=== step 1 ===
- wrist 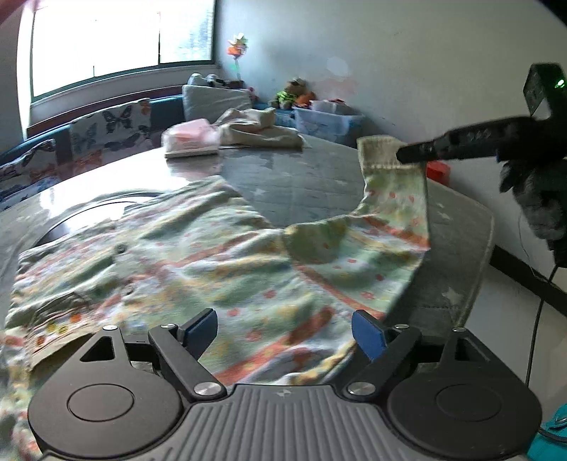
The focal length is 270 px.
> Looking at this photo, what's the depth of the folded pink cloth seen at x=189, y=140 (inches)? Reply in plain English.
Estimated at 19.7 inches.
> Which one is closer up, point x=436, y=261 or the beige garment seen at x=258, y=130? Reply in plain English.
point x=436, y=261
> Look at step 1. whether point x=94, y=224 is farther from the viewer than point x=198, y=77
No.
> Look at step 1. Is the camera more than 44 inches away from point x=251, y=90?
Yes.
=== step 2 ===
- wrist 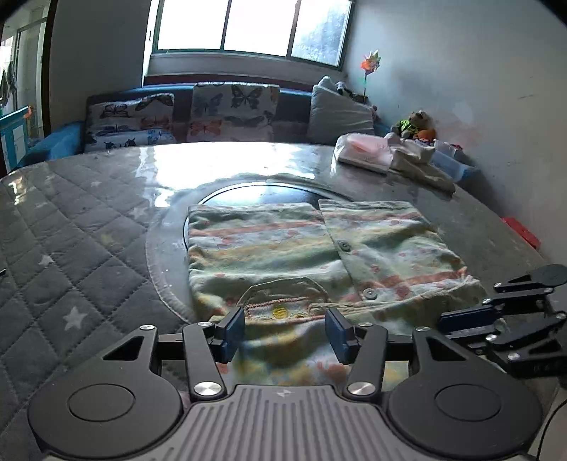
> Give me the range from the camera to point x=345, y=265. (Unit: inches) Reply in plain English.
It's roughly 10.6 inches from the lens.
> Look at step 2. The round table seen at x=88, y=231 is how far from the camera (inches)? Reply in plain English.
Roughly 9.6 inches from the viewpoint.
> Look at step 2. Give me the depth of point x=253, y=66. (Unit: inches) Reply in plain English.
83.3 inches, roughly.
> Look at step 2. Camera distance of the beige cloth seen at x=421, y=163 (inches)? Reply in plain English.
That's 24.1 inches.
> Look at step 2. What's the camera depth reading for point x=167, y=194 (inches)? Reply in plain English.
Close to 13.1 inches.
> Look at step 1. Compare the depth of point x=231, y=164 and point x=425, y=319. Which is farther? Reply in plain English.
Point x=231, y=164.
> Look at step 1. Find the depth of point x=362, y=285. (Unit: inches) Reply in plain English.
About 9.1 inches from the camera.
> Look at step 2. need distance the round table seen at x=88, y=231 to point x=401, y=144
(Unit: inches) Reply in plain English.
About 29.1 inches.
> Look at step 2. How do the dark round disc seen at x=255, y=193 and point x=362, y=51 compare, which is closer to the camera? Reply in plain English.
That would be the dark round disc seen at x=255, y=193.
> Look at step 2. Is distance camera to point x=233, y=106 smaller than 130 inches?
Yes.
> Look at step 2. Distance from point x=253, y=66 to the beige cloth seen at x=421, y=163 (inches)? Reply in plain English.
About 89.2 inches apart.
